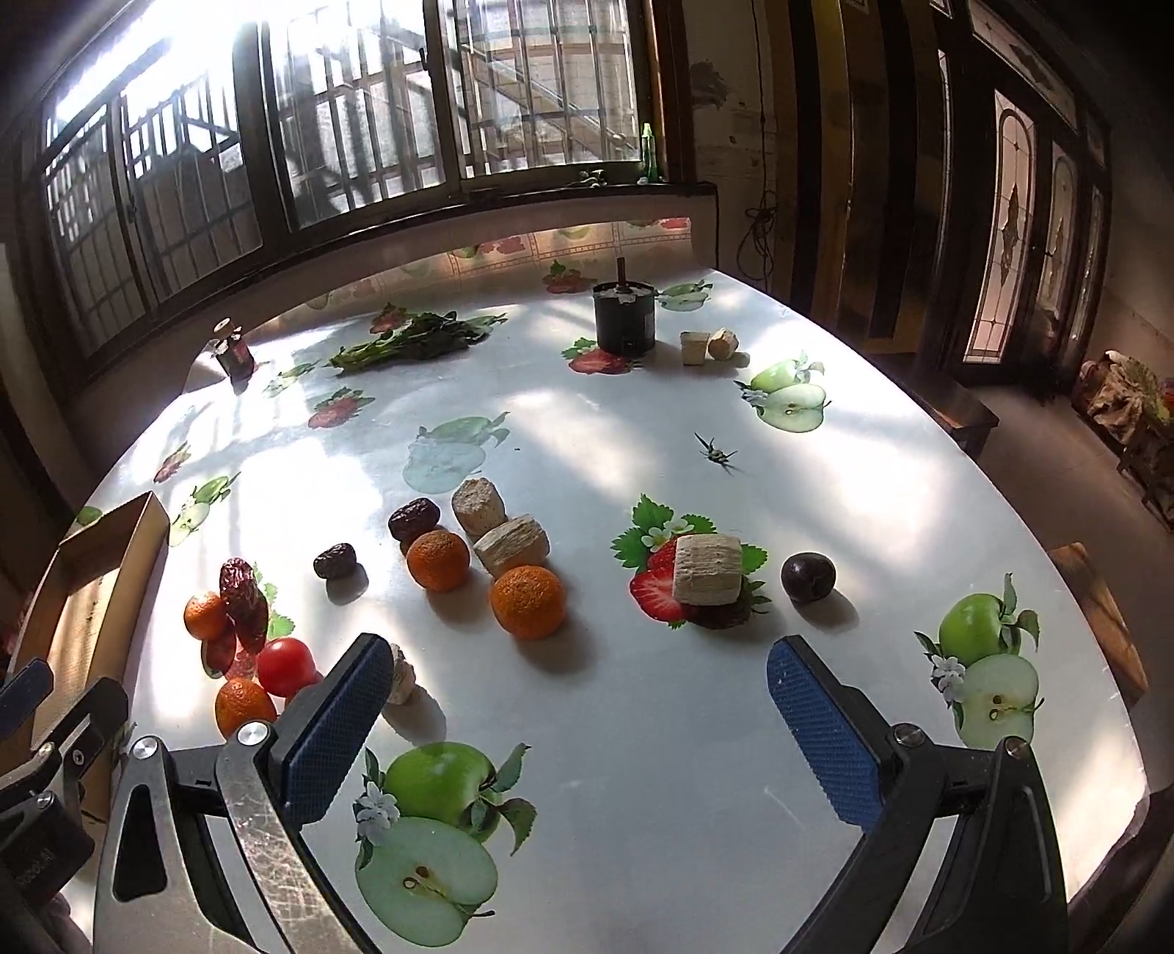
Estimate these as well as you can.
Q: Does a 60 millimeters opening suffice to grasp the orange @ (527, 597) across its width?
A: Yes.
